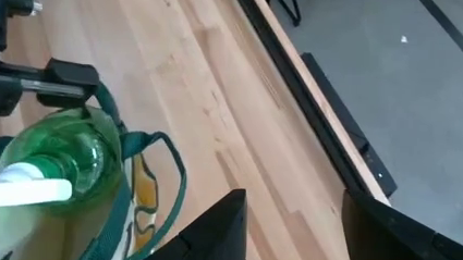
What direction, left or right, puts the gripper in line with the bottle @ (58,172)?
left
